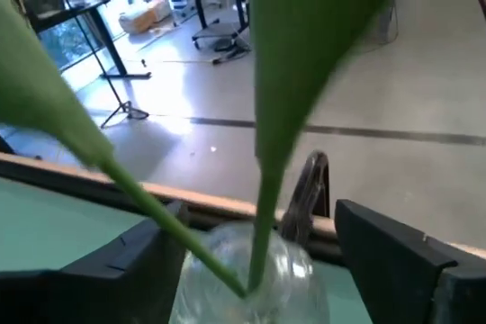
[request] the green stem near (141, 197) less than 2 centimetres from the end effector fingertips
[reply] no
